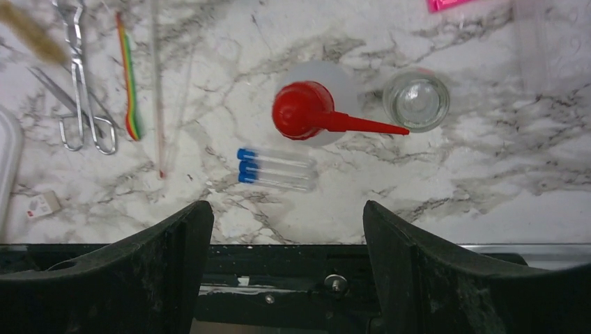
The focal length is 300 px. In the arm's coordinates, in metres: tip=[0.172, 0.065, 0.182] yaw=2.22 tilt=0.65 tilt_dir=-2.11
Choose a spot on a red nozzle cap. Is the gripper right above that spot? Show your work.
Red nozzle cap: at (304, 114)
Spot straight below the gripper: (339, 142)
Error right in the picture ≈ 0.003 m
Error up in the picture ≈ 0.043 m
Picture right, in the arm's axes = (cos(yaw), sin(yaw)) = (cos(2.22), sin(2.22)) = (-0.605, 0.797)
Picture up, in the arm's axes = (-sin(yaw), cos(yaw)) = (-0.797, -0.605)
Move = error right × picture right + error up × picture up = 0.003 × (-0.605, 0.797) + 0.043 × (-0.797, -0.605) = (-0.036, -0.024) m
Goal = tip + move = (0.172, 0.065) + (-0.036, -0.024) = (0.136, 0.041) m
Distance to move = √((-0.036)² + (-0.024)²) = 0.043 m
Lined up (within 0.02 m)? 0.043 ≥ 0.02, so no
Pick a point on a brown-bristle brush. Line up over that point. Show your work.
Brown-bristle brush: at (27, 30)
Spot straight below the gripper: (339, 142)
Error right in the picture ≈ -0.370 m
Error up in the picture ≈ 0.125 m
Picture right, in the arm's axes = (cos(yaw), sin(yaw)) = (cos(2.22), sin(2.22)) = (-0.605, 0.797)
Picture up, in the arm's axes = (-sin(yaw), cos(yaw)) = (-0.797, -0.605)
Move = error right × picture right + error up × picture up = -0.370 × (-0.605, 0.797) + 0.125 × (-0.797, -0.605) = (0.124, -0.371) m
Goal = tip + move = (0.172, 0.065) + (0.124, -0.371) = (0.296, -0.306) m
Distance to move = √(0.124² + (-0.371)²) = 0.391 m
Lined up already (within 0.02 m)? 0.391 ≥ 0.02, so no
